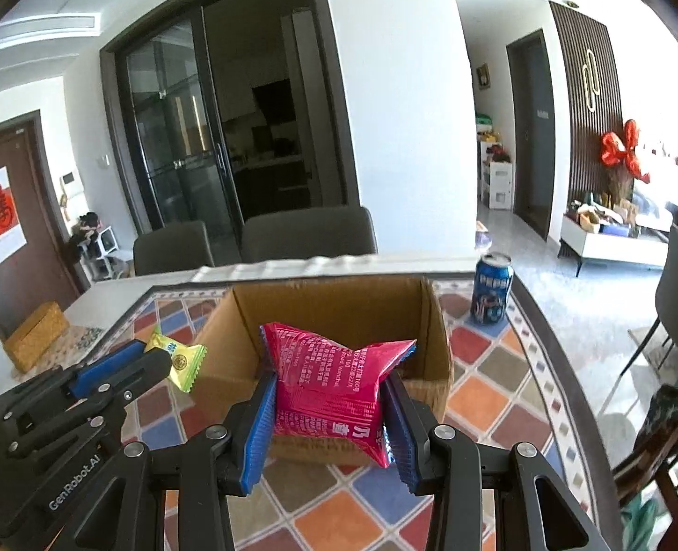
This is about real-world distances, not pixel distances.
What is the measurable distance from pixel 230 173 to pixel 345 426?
1.691 m

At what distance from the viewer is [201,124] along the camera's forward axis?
1398 millimetres

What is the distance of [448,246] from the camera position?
144.8 centimetres

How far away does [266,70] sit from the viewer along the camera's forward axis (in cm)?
270.3

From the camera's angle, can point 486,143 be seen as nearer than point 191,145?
No

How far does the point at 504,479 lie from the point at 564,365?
0.397 meters

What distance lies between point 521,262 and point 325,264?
1989 millimetres

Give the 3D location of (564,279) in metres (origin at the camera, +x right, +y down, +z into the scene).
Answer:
(1.713, -0.013, 1.709)

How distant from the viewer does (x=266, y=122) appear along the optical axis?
3.145 meters

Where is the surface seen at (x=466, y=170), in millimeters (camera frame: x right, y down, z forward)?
(615, -516, 1236)

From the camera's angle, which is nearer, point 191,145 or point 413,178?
point 413,178

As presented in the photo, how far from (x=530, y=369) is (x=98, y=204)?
2.541 m

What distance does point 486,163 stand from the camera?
3055 mm

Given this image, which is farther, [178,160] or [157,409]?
[178,160]

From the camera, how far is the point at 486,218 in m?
2.892

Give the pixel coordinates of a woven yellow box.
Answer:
(35, 336)

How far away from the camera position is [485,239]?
5.950ft

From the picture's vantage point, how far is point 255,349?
1.243 ft

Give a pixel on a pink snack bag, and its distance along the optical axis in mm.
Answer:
(335, 385), 98 mm

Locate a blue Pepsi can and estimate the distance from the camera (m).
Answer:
(492,289), 0.394 m

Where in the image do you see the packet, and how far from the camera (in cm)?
(180, 354), 15.1 cm

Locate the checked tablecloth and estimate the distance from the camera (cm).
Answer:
(335,516), 21.2 cm
